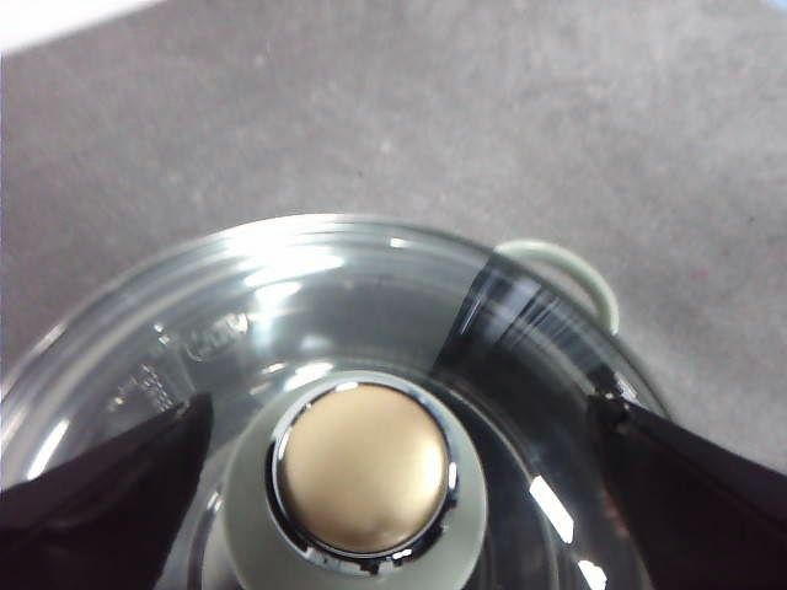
Tell me the end-effector-frame translation to the lid @ 471,451. Answer in a sentence.
The fingertips will meet the lid @ 471,451 after a gripper-frame move of 20 millimetres to the right, 26 millimetres down and 19 millimetres forward.

